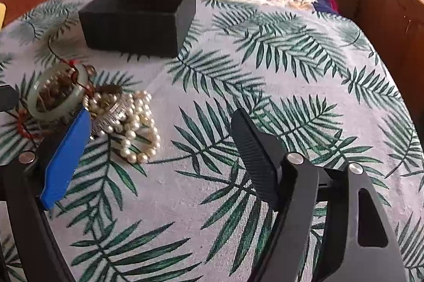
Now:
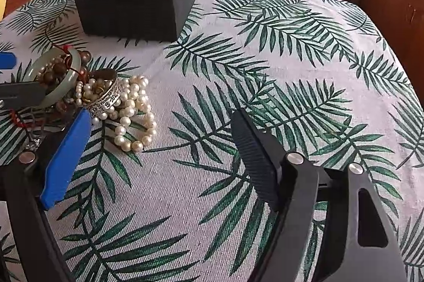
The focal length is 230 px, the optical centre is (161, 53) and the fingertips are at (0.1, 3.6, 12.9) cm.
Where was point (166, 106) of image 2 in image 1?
[169, 120]
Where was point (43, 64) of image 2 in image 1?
[48, 78]
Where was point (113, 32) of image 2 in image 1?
[115, 47]
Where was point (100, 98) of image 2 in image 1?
[106, 113]
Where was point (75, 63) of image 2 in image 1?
[82, 78]
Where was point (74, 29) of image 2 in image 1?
[76, 42]
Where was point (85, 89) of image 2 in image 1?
[91, 103]
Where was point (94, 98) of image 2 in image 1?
[101, 112]
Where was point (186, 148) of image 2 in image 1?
[188, 160]
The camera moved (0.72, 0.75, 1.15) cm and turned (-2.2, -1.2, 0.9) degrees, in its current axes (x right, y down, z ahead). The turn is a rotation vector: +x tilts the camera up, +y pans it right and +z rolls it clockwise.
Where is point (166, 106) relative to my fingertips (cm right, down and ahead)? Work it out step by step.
In image 1: (169, 120)
Lens distortion: small
With the camera's turn undone = (169, 120) rotated by (2.2, 1.2, -0.9) degrees = (175, 110)
Shift in x = 175 - 166 = 9 px, too small to triangulate
Estimated depth ≈ 18.3 cm
Right of the camera = (x - centre x) * depth / focal length = (166 - 161) * 18.3 / 230 = 0.4 cm
Down from the camera = (y - centre y) * depth / focal length = (106 - 53) * 18.3 / 230 = 4.2 cm
From the fingertips = (right, down, depth) - fingertips = (0.4, 4.2, 18.3) - (0.1, 3.6, 12.9) = (0.3, 0.6, 5.4) cm
Would the fingertips close on that exact spot? no
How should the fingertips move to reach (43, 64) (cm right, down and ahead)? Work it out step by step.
In image 1: (48, 78)
Lens distortion: too large to triangulate
Estimated depth ≈ 21.6 cm
Right of the camera ≈ -12.2 cm
Down from the camera ≈ 1.2 cm
From the fingertips = (right, down, depth) - fingertips = (-12.2, 1.2, 21.6) - (0.1, 3.6, 12.9) = (-12.3, -2.4, 8.7) cm
Would the fingertips close on that exact spot? no
